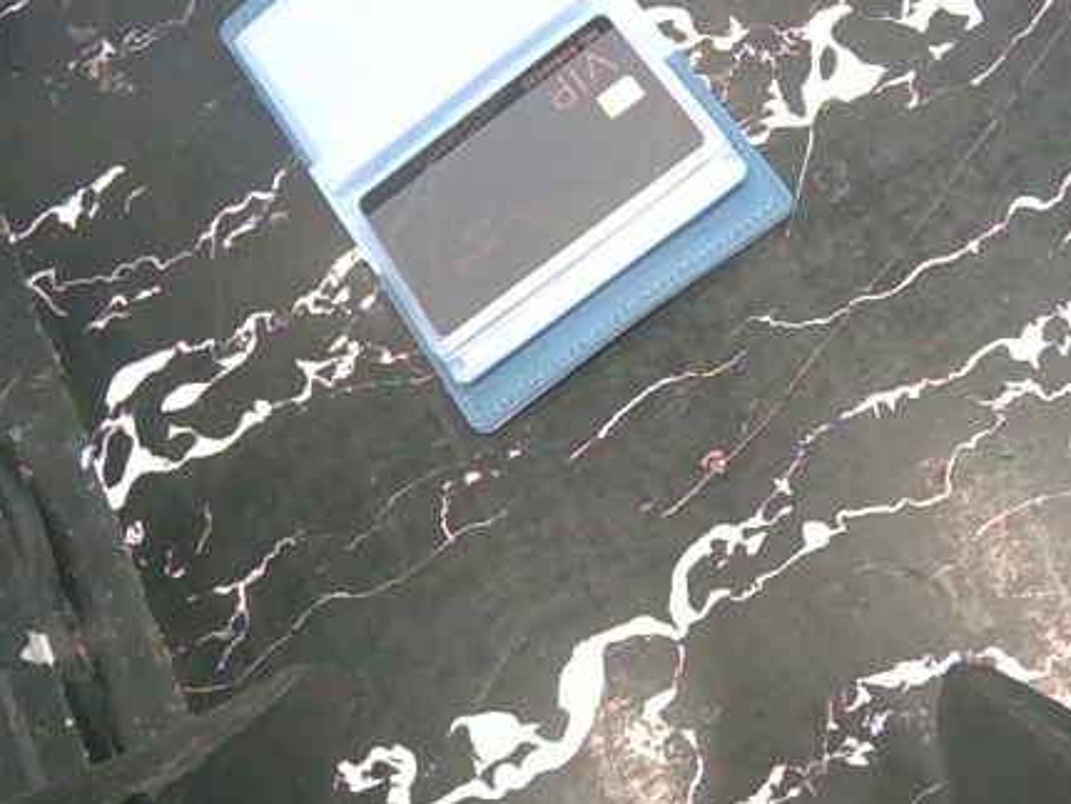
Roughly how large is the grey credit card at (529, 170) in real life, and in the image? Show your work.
Physical size ≈ 8.5 cm
Edges: (399, 269), (656, 76)
Size in the image = √((656 − 399)² + (269 − 76)²) = 321 px
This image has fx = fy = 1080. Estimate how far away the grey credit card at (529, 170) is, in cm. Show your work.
Depth = focal length × physical size / size in the image = 1080 × 8.5 / 321 = 28.6 cm
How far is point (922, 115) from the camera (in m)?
0.277
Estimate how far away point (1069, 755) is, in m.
0.104
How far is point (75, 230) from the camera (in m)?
0.336
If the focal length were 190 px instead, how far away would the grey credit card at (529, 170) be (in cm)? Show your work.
Depth = focal length × physical size / size in the image = 190 × 8.5 / 321 = 5.0 cm
